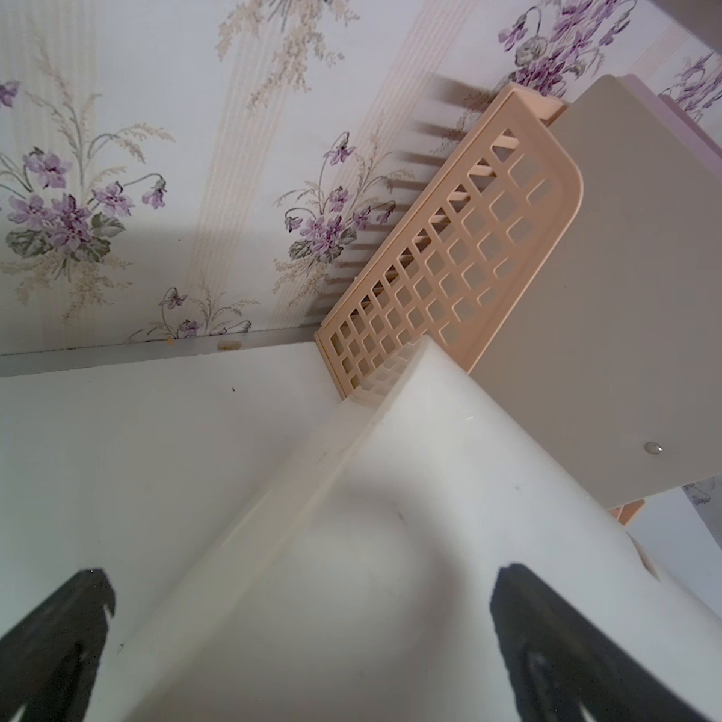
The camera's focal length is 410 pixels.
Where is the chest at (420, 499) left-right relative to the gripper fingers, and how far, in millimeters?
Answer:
Right 35 mm
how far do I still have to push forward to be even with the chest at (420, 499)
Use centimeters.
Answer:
Roughly 2.8 cm
